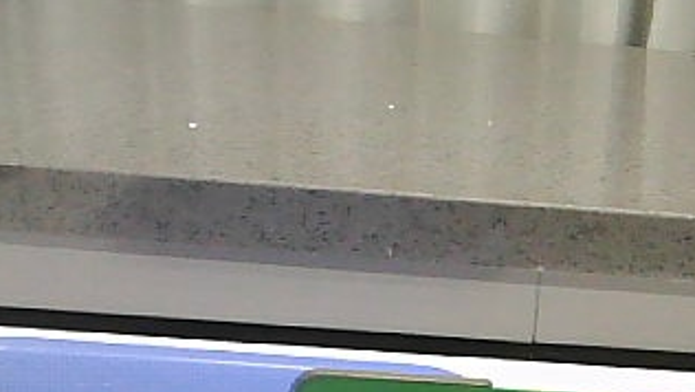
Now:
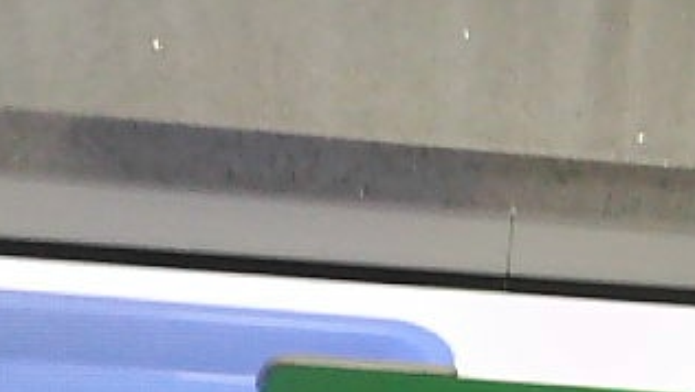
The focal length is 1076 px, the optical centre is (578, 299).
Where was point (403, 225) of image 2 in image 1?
[429, 286]
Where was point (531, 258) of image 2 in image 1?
[556, 320]
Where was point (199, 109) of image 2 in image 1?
[233, 170]
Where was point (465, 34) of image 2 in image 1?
[488, 123]
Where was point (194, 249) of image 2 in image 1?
[221, 314]
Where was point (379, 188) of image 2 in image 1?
[407, 246]
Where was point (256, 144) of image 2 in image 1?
[287, 201]
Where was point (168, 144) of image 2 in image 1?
[201, 202]
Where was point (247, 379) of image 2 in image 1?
out of view
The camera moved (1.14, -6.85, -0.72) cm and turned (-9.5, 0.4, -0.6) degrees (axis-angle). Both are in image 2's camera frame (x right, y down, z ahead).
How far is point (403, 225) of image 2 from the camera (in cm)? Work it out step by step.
In image 1: (429, 286)
Lens distortion: small
Without the rotation = (429, 286) rotated by (9.5, -0.4, 0.6) degrees = (420, 104)
Disparity in y = 104 - 225 = -121 px
Pixels from centre = 104 - 299 = -195 px
Depth = (focal length * move down - pixels from centre * move ahead) / disparity = (1076 * (-6.85) - (-195) * (-0.72)) / (-121) = (-7370.6 - 140.4) / (-121) = -7511 / (-121) = 62.1 cm
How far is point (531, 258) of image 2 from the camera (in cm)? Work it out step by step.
In image 1: (556, 320)
Lens distortion: small
Without the rotation = (556, 320) rotated by (9.5, -0.4, 0.6) degrees = (549, 140)
Disparity in y = 140 - 258 = -118 px
Pixels from centre = 140 - 299 = -159 px
Depth = (focal length * move down - pixels from centre * move ahead) / disparity = (1076 * (-6.85) - (-159) * (-0.72)) / (-118) = (-7370.6 - 114.48) / (-118) = -7485.08 / (-118) = 63.4 cm
